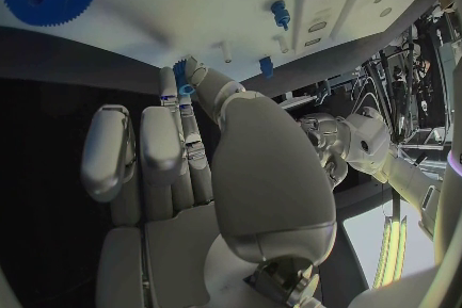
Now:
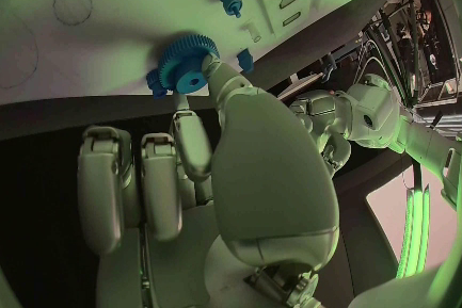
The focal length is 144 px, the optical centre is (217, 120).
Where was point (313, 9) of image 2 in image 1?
[329, 38]
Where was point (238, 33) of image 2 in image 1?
[270, 42]
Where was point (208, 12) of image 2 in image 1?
[258, 17]
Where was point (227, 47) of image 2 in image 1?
[255, 51]
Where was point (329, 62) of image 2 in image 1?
[324, 87]
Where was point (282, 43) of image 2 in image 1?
[295, 59]
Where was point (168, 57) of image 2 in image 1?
moved
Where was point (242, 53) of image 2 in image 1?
[265, 59]
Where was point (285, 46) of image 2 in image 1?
[297, 63]
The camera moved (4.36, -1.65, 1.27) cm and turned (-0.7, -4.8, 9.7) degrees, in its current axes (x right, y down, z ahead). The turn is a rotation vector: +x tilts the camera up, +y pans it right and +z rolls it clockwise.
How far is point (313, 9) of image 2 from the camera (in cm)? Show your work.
Same point in image 1: (329, 38)
Lens distortion: too large to triangulate
Depth by eye ~ 14.7 cm
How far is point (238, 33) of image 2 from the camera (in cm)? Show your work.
Same point in image 1: (270, 42)
Lens distortion: too large to triangulate
Depth by eye ~ 15.4 cm
